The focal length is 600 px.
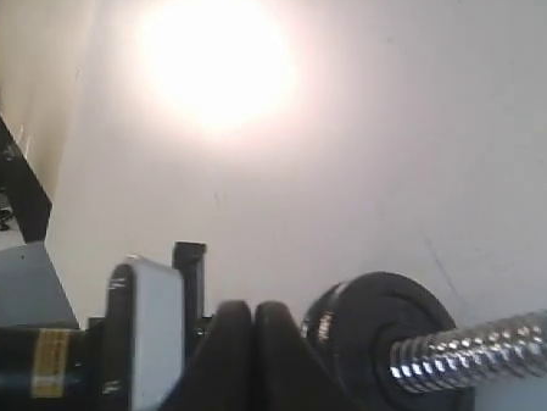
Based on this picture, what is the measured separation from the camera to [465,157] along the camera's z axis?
13.92 inches

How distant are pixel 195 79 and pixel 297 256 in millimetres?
297

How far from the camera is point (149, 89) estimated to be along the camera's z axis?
77.5cm

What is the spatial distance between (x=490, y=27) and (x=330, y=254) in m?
0.176

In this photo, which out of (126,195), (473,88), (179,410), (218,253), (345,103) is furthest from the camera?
(126,195)

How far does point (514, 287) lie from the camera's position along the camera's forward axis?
31.3 centimetres

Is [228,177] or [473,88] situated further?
[228,177]

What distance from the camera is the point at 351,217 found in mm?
421

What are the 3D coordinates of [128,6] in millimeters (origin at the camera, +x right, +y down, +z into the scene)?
(-221, -302, 911)

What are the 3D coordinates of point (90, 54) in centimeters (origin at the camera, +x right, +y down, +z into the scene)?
(-31.5, -26.1, 102.8)

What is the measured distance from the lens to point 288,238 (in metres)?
0.471

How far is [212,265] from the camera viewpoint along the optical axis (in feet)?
1.827

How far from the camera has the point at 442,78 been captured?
1.245 ft

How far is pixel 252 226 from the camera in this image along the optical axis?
0.513 meters

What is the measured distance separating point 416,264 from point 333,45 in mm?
197

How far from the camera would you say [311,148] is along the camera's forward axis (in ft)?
1.549

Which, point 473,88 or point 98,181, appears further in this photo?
point 98,181

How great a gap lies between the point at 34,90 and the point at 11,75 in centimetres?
34.8

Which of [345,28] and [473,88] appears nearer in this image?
[473,88]

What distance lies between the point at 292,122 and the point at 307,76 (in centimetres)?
3.9

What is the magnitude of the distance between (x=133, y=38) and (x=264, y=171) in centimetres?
45.5

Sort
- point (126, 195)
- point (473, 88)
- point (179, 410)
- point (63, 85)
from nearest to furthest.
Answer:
point (179, 410) → point (473, 88) → point (126, 195) → point (63, 85)

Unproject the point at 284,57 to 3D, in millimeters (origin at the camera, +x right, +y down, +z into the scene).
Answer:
(9, -129, 530)
